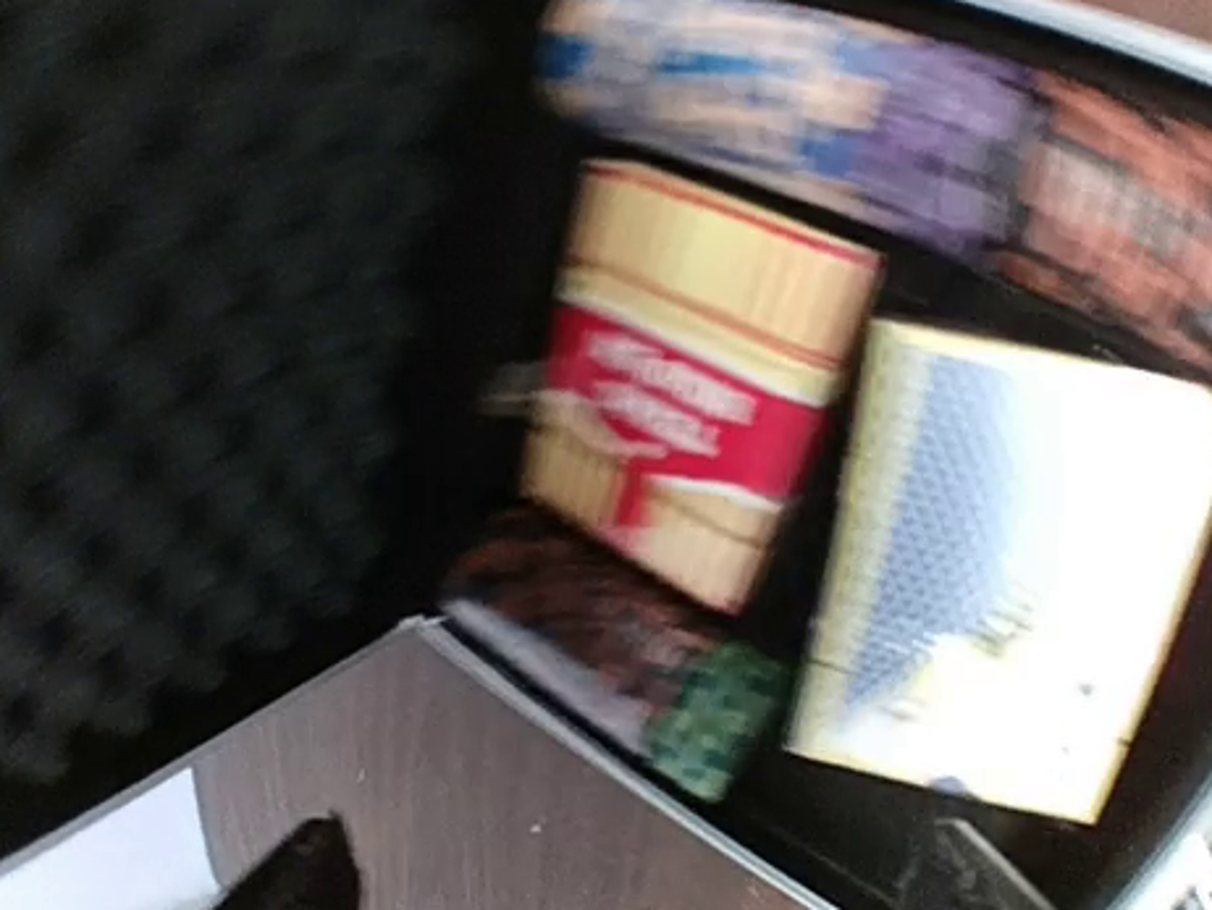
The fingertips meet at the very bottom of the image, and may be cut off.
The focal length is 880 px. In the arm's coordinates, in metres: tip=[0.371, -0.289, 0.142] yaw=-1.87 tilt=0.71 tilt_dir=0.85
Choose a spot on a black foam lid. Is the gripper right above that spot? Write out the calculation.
Black foam lid: at (77, 287)
Going straight down, the gripper lands at: (917, 631)
Gap right in the image ≈ -0.107 m
Gap up in the image ≈ 0.068 m
Image right, in the arm's axes = (cos(yaw), sin(yaw)) = (cos(-1.87), sin(-1.87)) = (-0.295, -0.956)
Image up, in the arm's axes = (-sin(yaw), cos(yaw)) = (0.956, -0.295)
Move = gap right × image right + gap up × image up = -0.107 × (-0.295, -0.956) + 0.068 × (0.956, -0.295) = (0.097, 0.082) m
New position = tip + move = (0.371, -0.289) + (0.097, 0.082) = (0.468, -0.207) m
Distance to move = √(0.097² + 0.082²) = 0.127 m
Lined up (within 0.02 m)? 0.127 ≥ 0.02, so no
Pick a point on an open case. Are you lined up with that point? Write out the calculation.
Open case: at (953, 3)
Going straight down, the gripper lands at: (917, 631)
Gap right in the image ≈ 0.001 m
Gap up in the image ≈ 0.121 m
Image right, in the arm's axes = (cos(yaw), sin(yaw)) = (cos(-1.87), sin(-1.87)) = (-0.295, -0.956)
Image up, in the arm's axes = (-sin(yaw), cos(yaw)) = (0.956, -0.295)
Move = gap right × image right + gap up × image up = 0.001 × (-0.295, -0.956) + 0.121 × (0.956, -0.295) = (0.115, -0.037) m
New position = tip + move = (0.371, -0.289) + (0.115, -0.037) = (0.486, -0.326) m
Distance to move = √(0.115² + (-0.037)²) = 0.121 m
Lined up (within 0.02 m)? 0.121 ≥ 0.02, so no
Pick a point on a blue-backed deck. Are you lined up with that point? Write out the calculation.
Blue-backed deck: at (1019, 562)
Going straight down, the gripper lands at: (917, 631)
Gap right in the image ≈ 0.016 m
Gap up in the image ≈ 0.014 m
Image right, in the arm's axes = (cos(yaw), sin(yaw)) = (cos(-1.87), sin(-1.87)) = (-0.295, -0.956)
Image up, in the arm's axes = (-sin(yaw), cos(yaw)) = (0.956, -0.295)
Move = gap right × image right + gap up × image up = 0.016 × (-0.295, -0.956) + 0.014 × (0.956, -0.295) = (0.009, -0.019) m
New position = tip + move = (0.371, -0.289) + (0.009, -0.019) = (0.380, -0.308) m
Distance to move = √(0.009² + (-0.019)²) = 0.021 m
Lined up (within 0.02 m)? 0.021 ≥ 0.02, so no
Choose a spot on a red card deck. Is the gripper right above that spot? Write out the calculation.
Red card deck: at (678, 378)
Going straight down, the gripper lands at: (917, 631)
Gap right in the image ≈ -0.063 m
Gap up in the image ≈ 0.043 m
Image right, in the arm's axes = (cos(yaw), sin(yaw)) = (cos(-1.87), sin(-1.87)) = (-0.295, -0.956)
Image up, in the arm's axes = (-sin(yaw), cos(yaw)) = (0.956, -0.295)
Move = gap right × image right + gap up × image up = -0.063 × (-0.295, -0.956) + 0.043 × (0.956, -0.295) = (0.060, 0.048) m
New position = tip + move = (0.371, -0.289) + (0.060, 0.048) = (0.431, -0.241) m
Distance to move = √(0.060² + 0.048²) = 0.077 m
Lined up (within 0.02 m)? 0.077 ≥ 0.02, so no
